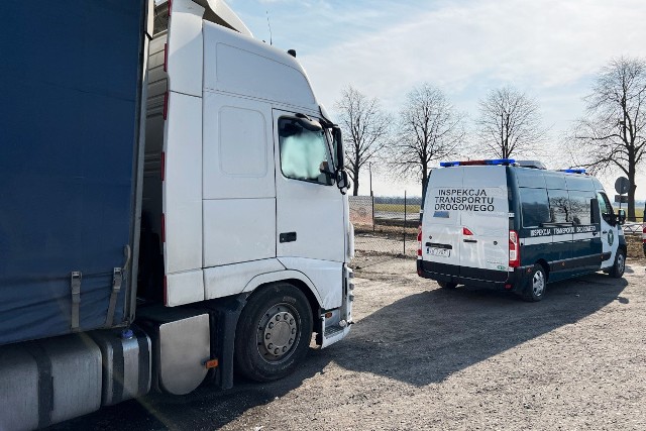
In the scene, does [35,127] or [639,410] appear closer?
[35,127]

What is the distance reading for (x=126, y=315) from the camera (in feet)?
11.1

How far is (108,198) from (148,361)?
1310 mm

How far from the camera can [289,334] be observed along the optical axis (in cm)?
470

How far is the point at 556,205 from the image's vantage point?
28.2 feet

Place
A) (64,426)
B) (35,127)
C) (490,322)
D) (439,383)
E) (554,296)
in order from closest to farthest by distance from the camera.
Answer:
(35,127) < (64,426) < (439,383) < (490,322) < (554,296)

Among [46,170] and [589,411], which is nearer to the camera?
[46,170]

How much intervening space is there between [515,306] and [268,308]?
528 centimetres

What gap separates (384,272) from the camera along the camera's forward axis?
11609mm

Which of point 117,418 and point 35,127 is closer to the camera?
point 35,127

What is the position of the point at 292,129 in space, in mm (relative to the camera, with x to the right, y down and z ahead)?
(-311, -867, 4664)

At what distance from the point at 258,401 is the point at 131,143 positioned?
2.51m

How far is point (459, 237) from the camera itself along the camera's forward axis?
8203 millimetres

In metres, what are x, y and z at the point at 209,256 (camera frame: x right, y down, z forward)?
(-0.97, 0.35, 3.95)

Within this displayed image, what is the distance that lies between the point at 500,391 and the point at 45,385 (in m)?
3.84

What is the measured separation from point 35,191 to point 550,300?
27.6 ft

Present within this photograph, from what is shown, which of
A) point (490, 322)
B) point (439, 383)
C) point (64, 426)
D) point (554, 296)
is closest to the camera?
point (64, 426)

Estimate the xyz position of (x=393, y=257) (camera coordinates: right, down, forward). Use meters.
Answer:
(2.13, 1.29, 14.01)

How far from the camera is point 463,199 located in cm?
813

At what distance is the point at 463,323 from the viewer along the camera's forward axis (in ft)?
22.7

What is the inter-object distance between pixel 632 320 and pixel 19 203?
802 centimetres

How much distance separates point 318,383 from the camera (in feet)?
15.2

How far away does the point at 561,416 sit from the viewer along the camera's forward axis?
3.92 m
